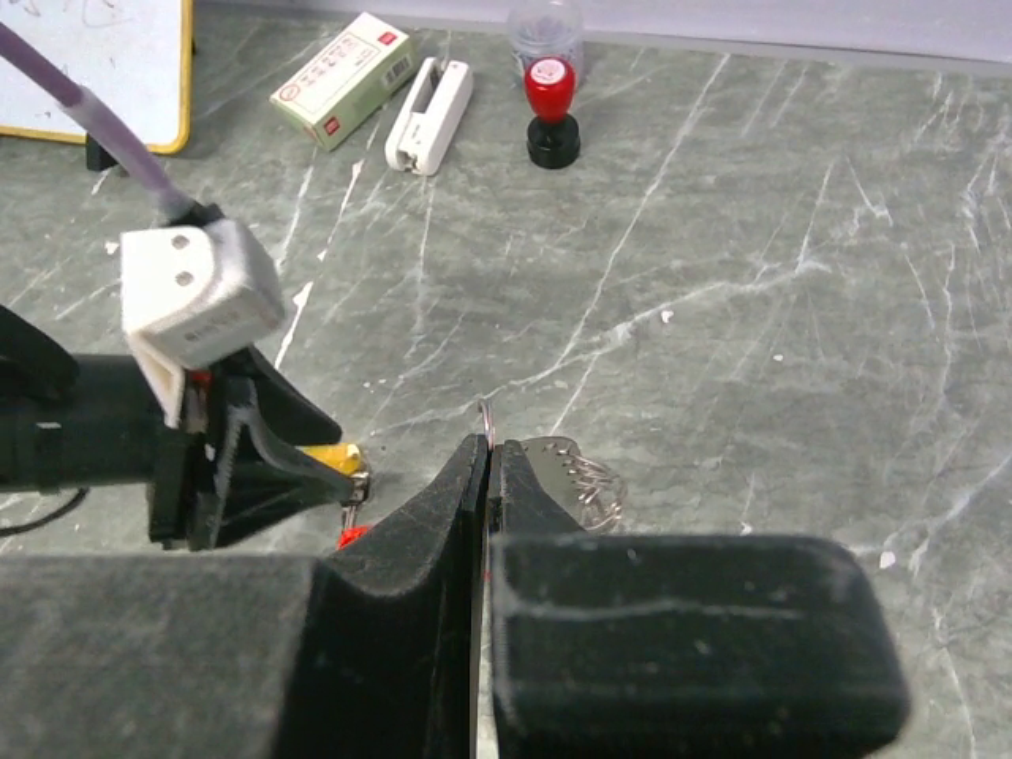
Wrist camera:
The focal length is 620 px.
distant one of the red-topped stamp, the small box - The small box.
width of the white stapler - 4 centimeters.
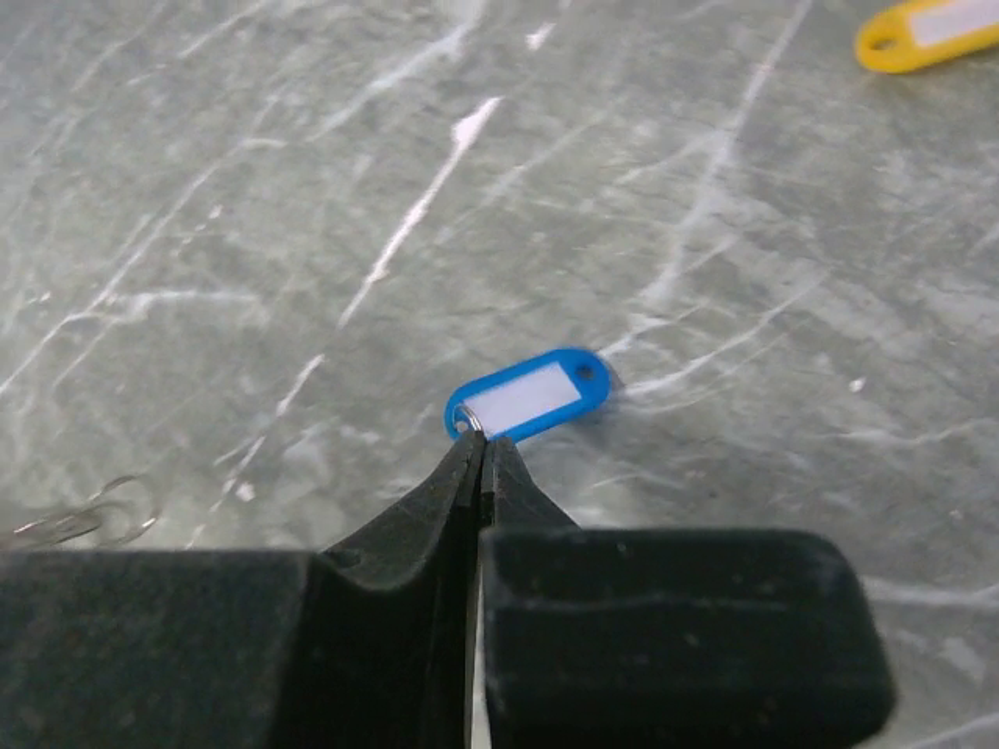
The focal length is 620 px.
width of the blue key tag - 2 centimeters.
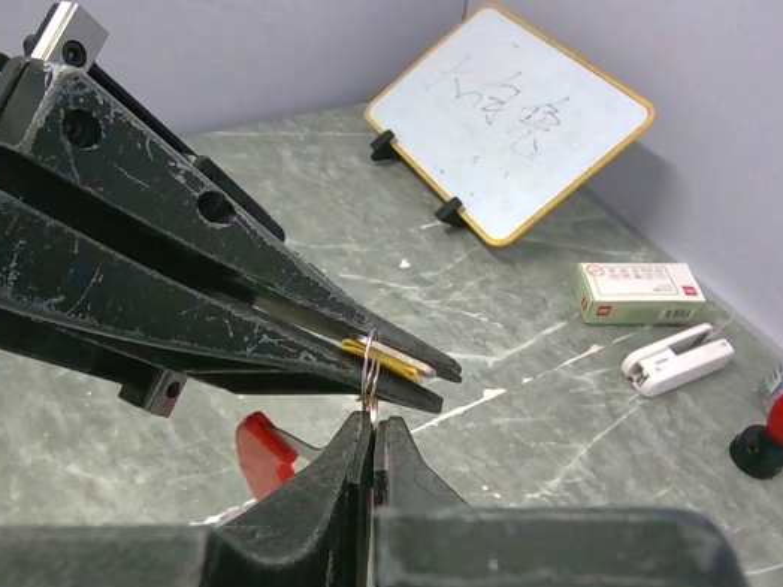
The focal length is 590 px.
width of the small whiteboard - 21 centimeters.
